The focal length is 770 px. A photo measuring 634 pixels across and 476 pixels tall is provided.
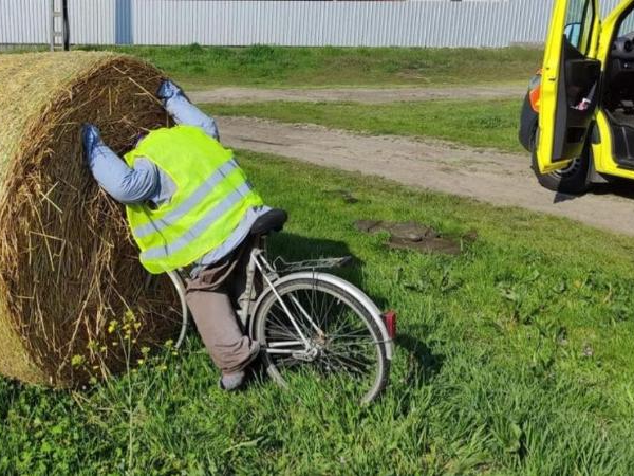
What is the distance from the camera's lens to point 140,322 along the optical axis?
4405 millimetres

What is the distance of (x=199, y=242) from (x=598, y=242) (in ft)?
14.6

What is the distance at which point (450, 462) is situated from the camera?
334 centimetres

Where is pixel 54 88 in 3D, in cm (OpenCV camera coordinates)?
(-128, -73, 373)

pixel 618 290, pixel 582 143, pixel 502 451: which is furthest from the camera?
pixel 582 143

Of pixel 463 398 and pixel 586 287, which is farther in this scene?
pixel 586 287

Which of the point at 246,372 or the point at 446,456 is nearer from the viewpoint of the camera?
the point at 446,456

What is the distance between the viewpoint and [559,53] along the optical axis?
7.73 m

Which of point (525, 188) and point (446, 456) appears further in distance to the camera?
point (525, 188)

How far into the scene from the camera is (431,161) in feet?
34.5

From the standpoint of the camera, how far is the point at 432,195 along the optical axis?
850cm

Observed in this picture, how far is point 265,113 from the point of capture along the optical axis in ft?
48.7

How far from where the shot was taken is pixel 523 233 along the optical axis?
7.12 m

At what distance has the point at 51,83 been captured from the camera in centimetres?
376

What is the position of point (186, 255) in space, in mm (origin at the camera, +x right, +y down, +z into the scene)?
(-652, 87, 3833)

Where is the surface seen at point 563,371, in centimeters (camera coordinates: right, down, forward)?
(135, 73, 429)

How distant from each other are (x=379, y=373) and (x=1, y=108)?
2244mm

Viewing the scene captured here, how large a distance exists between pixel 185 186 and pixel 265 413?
1146 millimetres

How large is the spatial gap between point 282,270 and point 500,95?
16.8m

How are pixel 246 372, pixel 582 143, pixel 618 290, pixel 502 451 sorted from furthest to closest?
pixel 582 143 → pixel 618 290 → pixel 246 372 → pixel 502 451

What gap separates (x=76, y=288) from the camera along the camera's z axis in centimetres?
400

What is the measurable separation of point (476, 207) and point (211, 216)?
483 cm

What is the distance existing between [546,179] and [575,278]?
3647 millimetres
